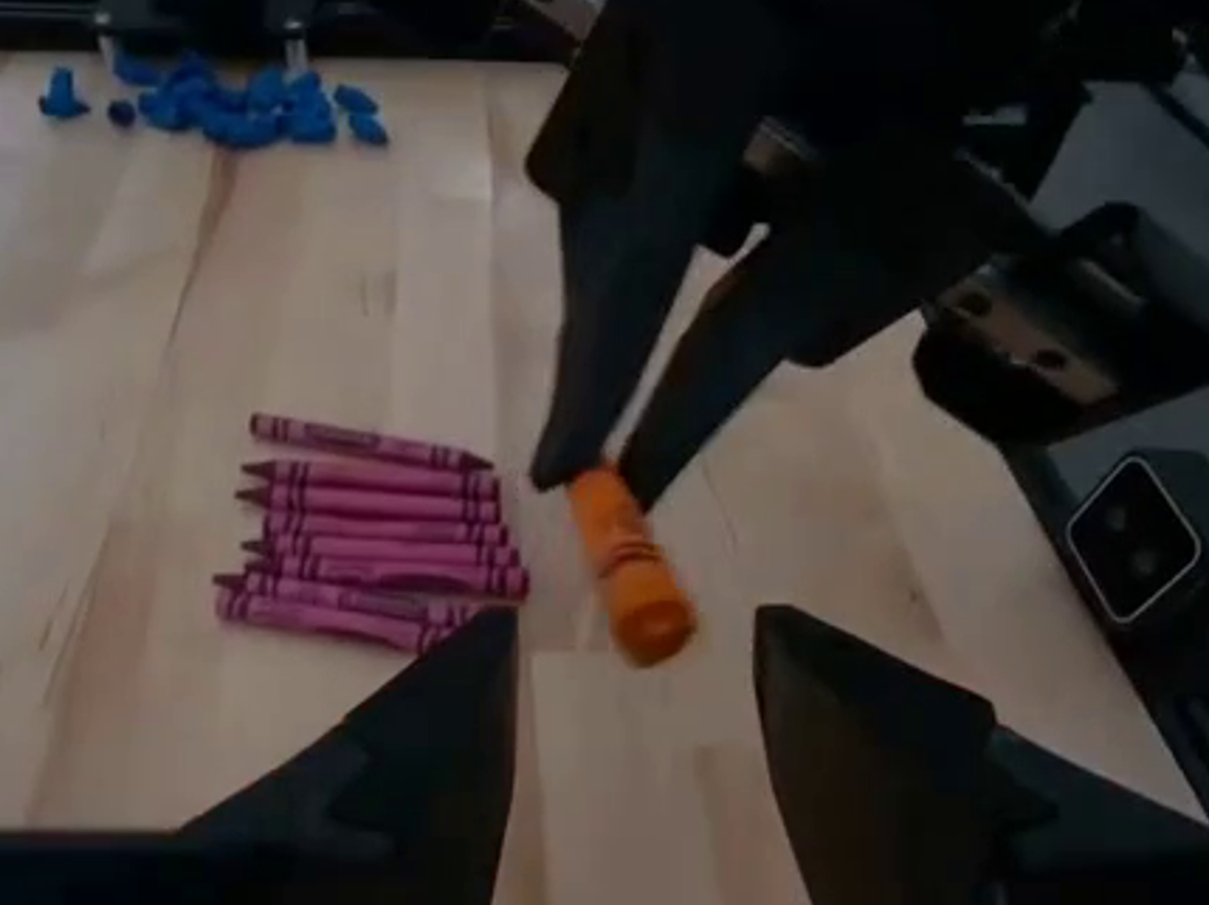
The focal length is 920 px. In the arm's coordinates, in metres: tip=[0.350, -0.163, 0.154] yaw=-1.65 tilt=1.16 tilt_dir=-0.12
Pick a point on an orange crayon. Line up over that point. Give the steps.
Orange crayon: pixel (629, 562)
Spot straight below the gripper: (653, 654)
Gap right in the image ≈ -0.005 m
Gap up in the image ≈ 0.001 m
Image right, in the arm's axes = (cos(yaw), sin(yaw)) = (cos(-1.65), sin(-1.65)) = (-0.079, -0.997)
Image up, in the arm's axes = (-sin(yaw), cos(yaw)) = (0.997, -0.079)
Move = gap right × image right + gap up × image up = -0.005 × (-0.079, -0.997) + 0.001 × (0.997, -0.079) = (0.001, 0.005) m
Target = tip + move = (0.350, -0.163) + (0.001, 0.005) = (0.351, -0.158) m
Distance to move = √(0.001² + 0.005²) = 0.005 m
Lined up already (within 0.02 m)? 0.005 < 0.02, so yes
